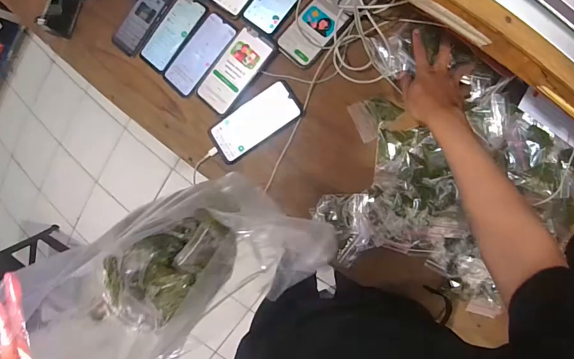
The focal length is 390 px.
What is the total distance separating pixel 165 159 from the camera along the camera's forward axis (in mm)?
1661

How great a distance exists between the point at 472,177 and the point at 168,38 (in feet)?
2.005

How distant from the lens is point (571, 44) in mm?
242

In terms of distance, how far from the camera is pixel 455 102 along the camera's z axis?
1.724 feet

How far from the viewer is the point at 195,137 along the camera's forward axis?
2.410 feet

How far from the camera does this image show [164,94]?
0.736 m

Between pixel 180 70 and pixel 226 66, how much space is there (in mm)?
98

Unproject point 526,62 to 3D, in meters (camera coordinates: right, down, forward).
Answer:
(0.203, -0.094, 0.275)

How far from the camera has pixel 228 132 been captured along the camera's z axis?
8.557 ft

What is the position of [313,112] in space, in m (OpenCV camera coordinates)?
(0.046, -0.118, 0.683)

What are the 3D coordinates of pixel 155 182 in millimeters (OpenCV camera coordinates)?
(-589, 24, 1687)

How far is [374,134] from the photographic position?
2.189ft

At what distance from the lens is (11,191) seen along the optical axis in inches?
76.12

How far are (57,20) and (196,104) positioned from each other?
42.0 cm

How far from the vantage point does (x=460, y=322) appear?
0.676 m
